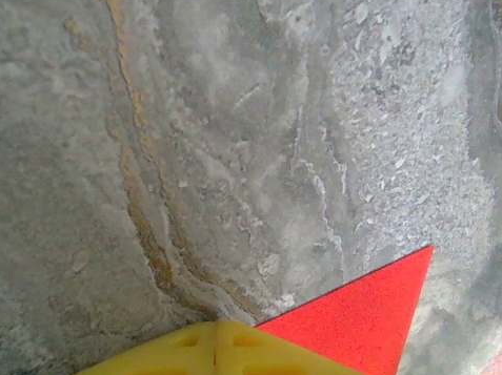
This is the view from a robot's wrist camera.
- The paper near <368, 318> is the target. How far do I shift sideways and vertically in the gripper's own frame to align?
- You'd move 5.2 cm right and 2.5 cm down.
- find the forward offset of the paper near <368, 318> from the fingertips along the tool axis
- That'd be 3.5 cm.
